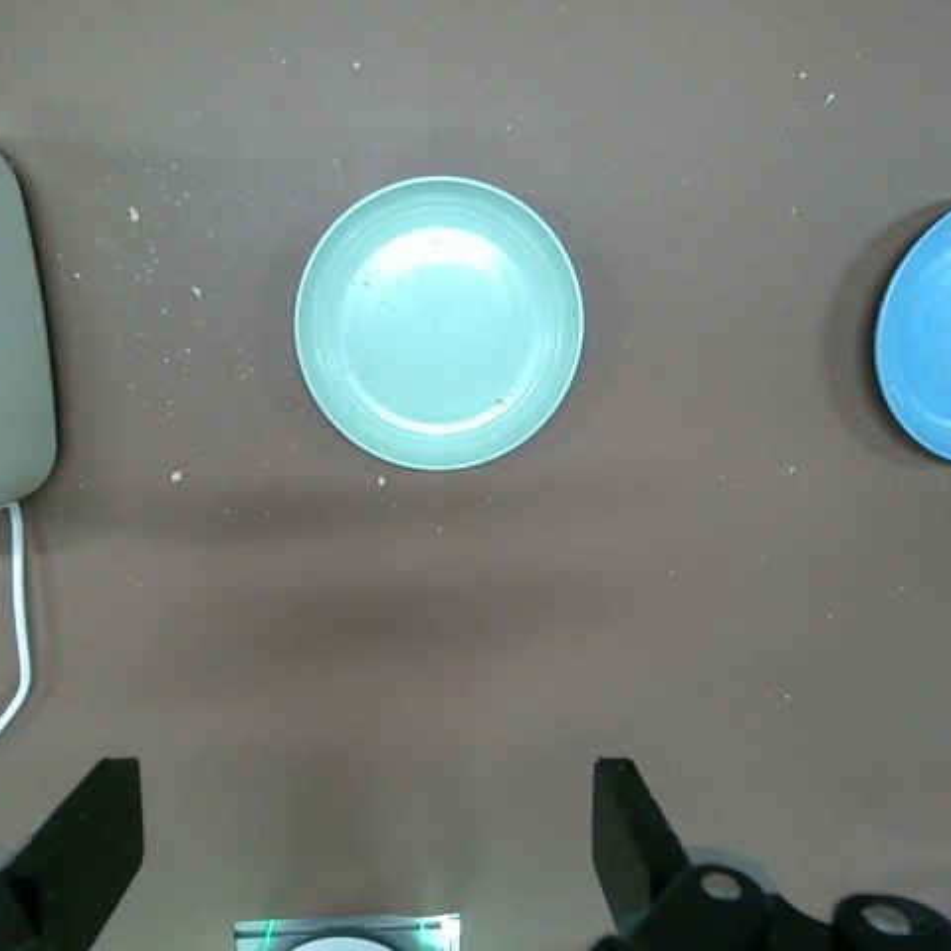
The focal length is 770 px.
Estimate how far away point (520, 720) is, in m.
0.625
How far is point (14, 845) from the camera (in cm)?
63.6
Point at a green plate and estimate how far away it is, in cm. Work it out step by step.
Location: (440, 306)
Endpoints: (439, 177), (439, 468)
Apparent size = 468 − 177 = 291 px
Actual size ≈ 19.9 cm
Distance = focal length × actual size / apparent size = 770 × 19.9 / 291 = 52.7 cm
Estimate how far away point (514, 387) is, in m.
0.555
